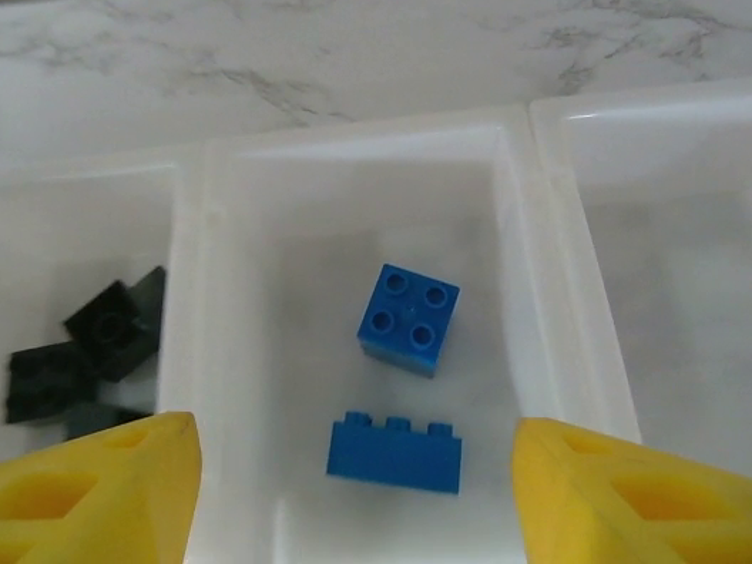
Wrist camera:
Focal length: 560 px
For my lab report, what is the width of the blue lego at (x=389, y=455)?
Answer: 2.3 cm
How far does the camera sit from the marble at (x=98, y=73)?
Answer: 34.3 cm
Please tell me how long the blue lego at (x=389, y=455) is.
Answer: 4.7 cm
